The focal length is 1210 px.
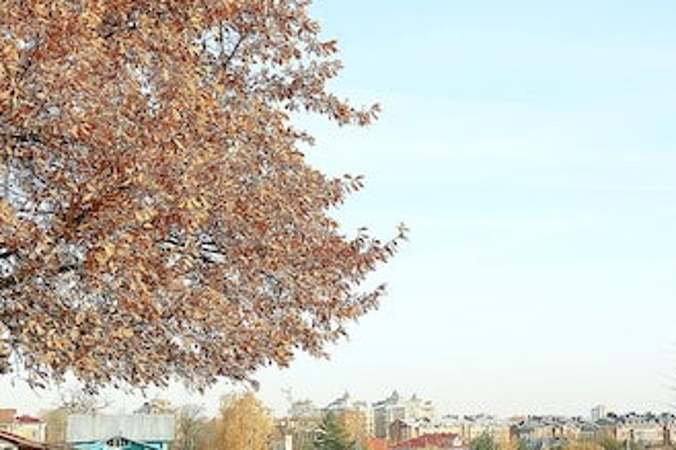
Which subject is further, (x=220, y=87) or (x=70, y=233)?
(x=220, y=87)

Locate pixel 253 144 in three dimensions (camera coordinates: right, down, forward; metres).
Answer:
(-1.01, -0.96, 14.59)

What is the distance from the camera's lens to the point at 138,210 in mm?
11749

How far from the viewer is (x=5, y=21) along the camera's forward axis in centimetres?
1174

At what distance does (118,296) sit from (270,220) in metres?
2.49

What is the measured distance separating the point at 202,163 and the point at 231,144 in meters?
1.40

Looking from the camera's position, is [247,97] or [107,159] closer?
[107,159]

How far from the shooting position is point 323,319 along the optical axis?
16033 millimetres

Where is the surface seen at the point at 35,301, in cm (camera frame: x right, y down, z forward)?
(-333, 83, 1314)

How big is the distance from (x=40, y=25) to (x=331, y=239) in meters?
5.85

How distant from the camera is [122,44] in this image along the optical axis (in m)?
13.0

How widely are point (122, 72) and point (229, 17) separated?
2.85 m

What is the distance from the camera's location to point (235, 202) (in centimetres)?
1366

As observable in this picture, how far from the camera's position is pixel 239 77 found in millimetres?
16898

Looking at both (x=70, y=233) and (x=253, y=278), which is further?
(x=253, y=278)

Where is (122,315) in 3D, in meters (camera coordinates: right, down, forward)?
(-2.35, 0.98, 13.04)

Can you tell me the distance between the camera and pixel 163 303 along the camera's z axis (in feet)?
43.4

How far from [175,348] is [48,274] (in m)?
2.49

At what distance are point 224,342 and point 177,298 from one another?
146 cm

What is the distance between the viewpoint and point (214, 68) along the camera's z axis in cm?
1651

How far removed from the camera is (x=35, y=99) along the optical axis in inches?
472
